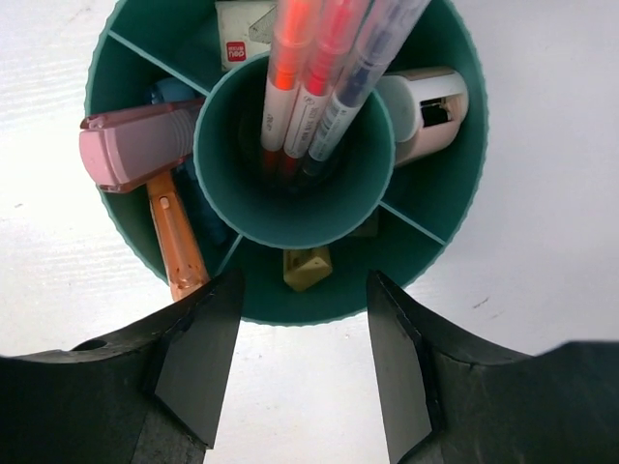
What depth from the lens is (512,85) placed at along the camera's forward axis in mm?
233

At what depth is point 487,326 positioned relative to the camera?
283 millimetres

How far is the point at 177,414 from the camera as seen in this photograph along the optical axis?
0.083 m

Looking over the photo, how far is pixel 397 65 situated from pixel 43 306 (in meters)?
0.263

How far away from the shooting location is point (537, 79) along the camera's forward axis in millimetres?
233

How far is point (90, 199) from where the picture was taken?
9.08 inches

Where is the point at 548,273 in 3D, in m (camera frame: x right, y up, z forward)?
(0.168, -0.032, 0.274)

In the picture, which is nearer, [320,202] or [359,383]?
[320,202]

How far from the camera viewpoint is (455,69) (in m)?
0.149

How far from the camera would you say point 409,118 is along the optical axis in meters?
0.144

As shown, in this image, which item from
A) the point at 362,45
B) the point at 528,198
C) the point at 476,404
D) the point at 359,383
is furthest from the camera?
the point at 359,383

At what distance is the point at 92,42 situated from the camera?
206mm

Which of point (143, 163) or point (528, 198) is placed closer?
point (143, 163)

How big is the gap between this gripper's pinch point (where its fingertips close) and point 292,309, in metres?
0.027

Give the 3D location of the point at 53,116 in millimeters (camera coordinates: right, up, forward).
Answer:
(-152, 65, 215)

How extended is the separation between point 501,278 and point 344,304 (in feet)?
0.520

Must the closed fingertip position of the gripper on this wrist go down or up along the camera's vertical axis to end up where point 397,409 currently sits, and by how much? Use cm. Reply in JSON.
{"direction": "down", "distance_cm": 2.7}

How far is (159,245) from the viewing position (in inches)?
5.59

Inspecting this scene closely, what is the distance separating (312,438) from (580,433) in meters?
0.303

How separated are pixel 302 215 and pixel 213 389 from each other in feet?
0.248

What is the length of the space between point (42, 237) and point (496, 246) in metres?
0.299

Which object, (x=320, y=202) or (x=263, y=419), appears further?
(x=263, y=419)

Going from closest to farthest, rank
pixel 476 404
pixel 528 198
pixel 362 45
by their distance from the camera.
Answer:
pixel 476 404, pixel 362 45, pixel 528 198

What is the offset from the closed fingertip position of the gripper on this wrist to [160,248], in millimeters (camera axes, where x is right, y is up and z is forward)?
(-59, 11, 6)

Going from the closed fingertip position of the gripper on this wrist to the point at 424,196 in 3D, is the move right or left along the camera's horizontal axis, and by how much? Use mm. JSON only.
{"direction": "right", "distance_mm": 57}

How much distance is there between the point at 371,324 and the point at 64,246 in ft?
0.677

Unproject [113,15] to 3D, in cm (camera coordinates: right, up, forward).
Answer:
(-6.6, 6.9, 12.2)
